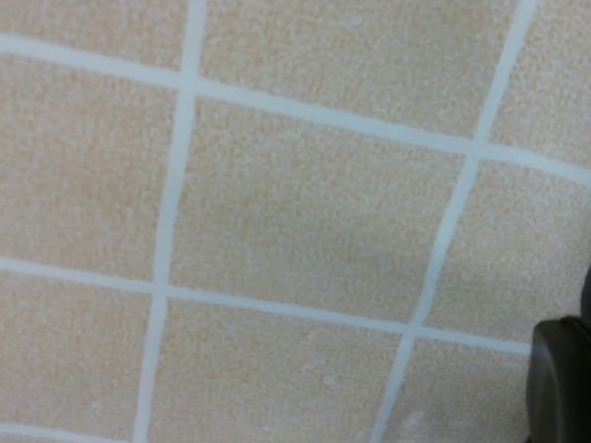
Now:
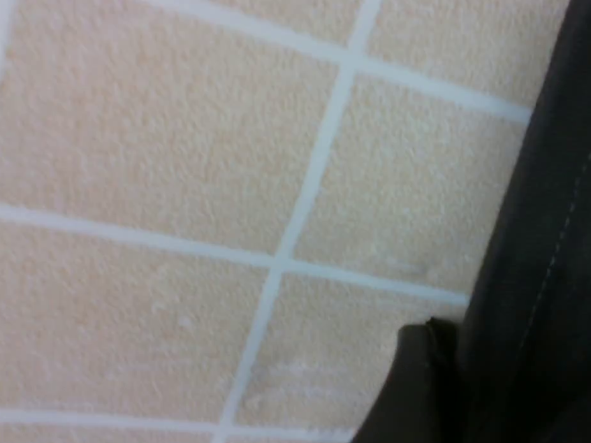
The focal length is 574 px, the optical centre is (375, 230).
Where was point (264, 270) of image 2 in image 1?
[398, 335]
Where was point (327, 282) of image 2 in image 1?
[455, 344]
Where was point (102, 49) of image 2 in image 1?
[263, 159]
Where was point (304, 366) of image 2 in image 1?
[435, 420]
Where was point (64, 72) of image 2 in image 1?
[233, 179]
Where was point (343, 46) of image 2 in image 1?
[470, 138]
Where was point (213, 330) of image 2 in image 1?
[353, 388]
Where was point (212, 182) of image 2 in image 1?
[353, 262]
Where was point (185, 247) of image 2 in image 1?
[329, 317]
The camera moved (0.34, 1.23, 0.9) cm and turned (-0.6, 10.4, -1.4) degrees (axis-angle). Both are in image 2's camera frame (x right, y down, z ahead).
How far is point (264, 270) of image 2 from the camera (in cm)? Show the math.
Match in image 1: (398, 335)
Lens distortion: small
With the camera's turn undone = (398, 335) rotated by (0.6, -10.4, 1.4) degrees = (291, 329)
Parallax in y = 329 − 270 = 59 px
Pixels from centre = 329 − 230 = 99 px
Depth = (focal length × move down − pixels from centre × move ahead) / parallax = (574 × 1.23 − 99 × 0.9) / 59 = (706.02 − 89.1) / 59 = 616.92 / 59 = 10.5 cm
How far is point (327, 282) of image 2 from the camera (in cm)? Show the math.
Match in image 1: (455, 344)
Lens distortion: small
With the camera's turn undone = (455, 344) rotated by (0.6, -10.4, 1.4) degrees = (348, 337)
Parallax in y = 337 − 282 = 55 px
Pixels from centre = 337 − 230 = 107 px
Depth = (focal length × move down − pixels from centre × move ahead) / parallax = (574 × 1.23 − 107 × 0.9) / 55 = (706.02 − 96.3) / 55 = 609.72 / 55 = 11.1 cm
